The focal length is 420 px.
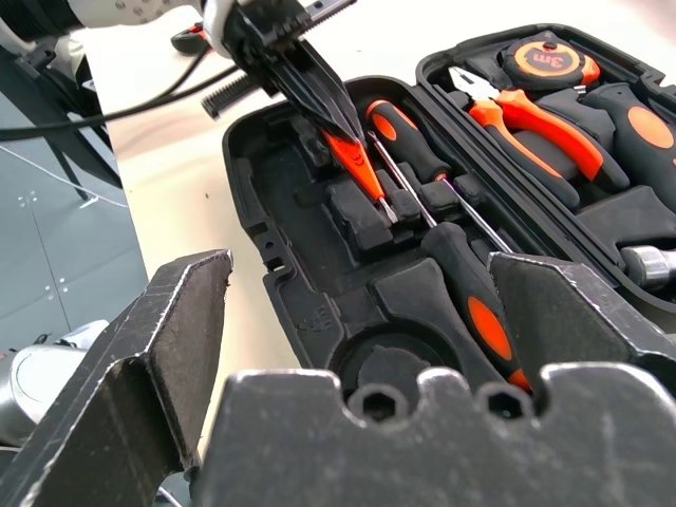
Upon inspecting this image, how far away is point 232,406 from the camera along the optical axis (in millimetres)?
47

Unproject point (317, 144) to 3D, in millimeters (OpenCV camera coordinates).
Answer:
(-12, -71, 279)

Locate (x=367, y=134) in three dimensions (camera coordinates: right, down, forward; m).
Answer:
(0.021, -0.078, 0.282)

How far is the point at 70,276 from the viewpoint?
1.277 m

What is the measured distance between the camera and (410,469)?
0.131 feet

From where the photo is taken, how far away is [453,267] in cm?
21.0

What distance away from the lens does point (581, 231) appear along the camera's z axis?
213 millimetres

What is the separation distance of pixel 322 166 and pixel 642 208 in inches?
7.13

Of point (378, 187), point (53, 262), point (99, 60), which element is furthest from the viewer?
point (53, 262)

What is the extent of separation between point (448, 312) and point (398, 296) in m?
0.024

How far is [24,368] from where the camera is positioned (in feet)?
1.115

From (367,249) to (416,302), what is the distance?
4.5 cm

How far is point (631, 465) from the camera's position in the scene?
0.041 meters

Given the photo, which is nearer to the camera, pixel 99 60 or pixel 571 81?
pixel 571 81

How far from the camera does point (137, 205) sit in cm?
29.5

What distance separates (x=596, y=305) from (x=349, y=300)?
6.03 inches

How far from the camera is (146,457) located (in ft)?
0.204

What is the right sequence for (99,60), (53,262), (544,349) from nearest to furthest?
(544,349)
(99,60)
(53,262)

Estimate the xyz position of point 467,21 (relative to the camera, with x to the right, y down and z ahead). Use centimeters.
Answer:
(12.9, -22.4, 40.9)

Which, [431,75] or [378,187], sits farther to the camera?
[431,75]

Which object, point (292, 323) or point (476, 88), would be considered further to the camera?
point (476, 88)

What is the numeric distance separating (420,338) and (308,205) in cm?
11.6

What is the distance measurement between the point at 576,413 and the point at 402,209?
7.67 inches
